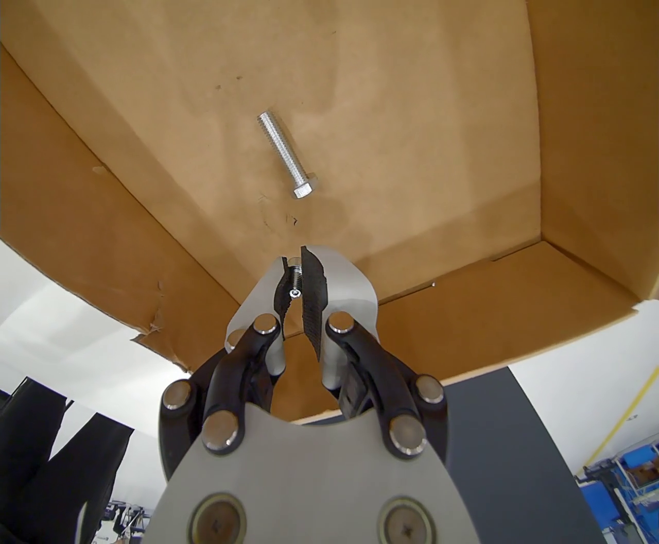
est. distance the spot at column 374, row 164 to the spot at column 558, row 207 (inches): 4
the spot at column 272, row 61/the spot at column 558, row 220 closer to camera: spot at column 272, row 61
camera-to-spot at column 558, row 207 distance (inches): 5
